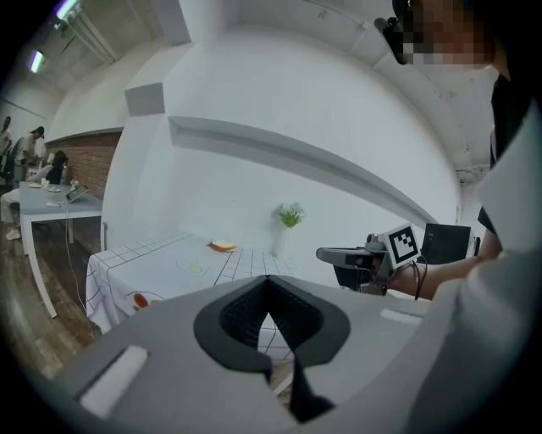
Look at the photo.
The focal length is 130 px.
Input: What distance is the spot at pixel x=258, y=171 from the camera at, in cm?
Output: around 82.5 centimeters
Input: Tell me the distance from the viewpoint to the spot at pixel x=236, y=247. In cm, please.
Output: around 76.0 centimeters
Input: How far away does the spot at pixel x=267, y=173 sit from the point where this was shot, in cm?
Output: around 83.2 centimeters
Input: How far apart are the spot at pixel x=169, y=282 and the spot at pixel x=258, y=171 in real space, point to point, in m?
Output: around 0.757 meters
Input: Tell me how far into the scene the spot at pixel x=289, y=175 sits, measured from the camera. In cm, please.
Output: around 85.1 centimeters
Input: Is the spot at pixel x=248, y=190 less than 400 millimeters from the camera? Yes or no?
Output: no
